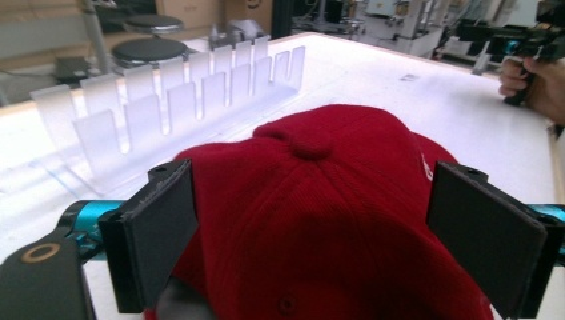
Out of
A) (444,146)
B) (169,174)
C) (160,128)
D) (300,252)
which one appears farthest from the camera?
(444,146)

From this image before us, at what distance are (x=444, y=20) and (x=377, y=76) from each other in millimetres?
2570

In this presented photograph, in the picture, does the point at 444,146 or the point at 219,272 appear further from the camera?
the point at 444,146

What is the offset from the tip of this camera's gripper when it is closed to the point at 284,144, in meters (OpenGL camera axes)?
(-0.009, 0.014, -0.007)

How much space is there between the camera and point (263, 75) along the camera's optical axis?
1.128 feet

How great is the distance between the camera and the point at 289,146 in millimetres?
118

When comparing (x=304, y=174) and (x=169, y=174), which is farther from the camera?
(x=304, y=174)

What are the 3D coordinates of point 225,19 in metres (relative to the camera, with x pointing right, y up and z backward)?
(-0.634, 1.567, -3.207)

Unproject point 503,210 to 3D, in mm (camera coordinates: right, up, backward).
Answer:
(50, -11, -65)

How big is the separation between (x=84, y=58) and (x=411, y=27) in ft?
7.760

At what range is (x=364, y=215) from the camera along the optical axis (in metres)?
0.105

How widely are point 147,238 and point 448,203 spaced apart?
82 mm

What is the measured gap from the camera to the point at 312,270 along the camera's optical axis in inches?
4.41

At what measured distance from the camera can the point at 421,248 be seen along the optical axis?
10.8cm

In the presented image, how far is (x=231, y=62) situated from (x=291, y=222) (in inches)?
12.89

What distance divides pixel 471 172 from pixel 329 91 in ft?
1.237

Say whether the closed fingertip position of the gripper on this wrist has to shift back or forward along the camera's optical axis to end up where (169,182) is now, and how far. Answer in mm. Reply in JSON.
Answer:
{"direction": "back", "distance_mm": 33}

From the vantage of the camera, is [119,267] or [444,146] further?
[444,146]

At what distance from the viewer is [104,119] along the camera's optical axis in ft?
0.689

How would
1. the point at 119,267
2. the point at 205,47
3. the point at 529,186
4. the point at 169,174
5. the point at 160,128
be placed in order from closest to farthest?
the point at 119,267
the point at 169,174
the point at 160,128
the point at 529,186
the point at 205,47

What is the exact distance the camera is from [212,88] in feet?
0.939

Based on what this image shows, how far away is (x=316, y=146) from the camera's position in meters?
0.115

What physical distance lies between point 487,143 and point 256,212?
14.22 inches

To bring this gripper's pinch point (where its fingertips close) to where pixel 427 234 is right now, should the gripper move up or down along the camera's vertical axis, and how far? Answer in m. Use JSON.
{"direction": "down", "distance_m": 0.020}

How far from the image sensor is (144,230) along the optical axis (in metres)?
0.066

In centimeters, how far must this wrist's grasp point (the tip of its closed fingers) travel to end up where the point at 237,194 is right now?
2.8

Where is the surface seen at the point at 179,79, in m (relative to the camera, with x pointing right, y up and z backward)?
(-0.115, 0.090, -0.320)
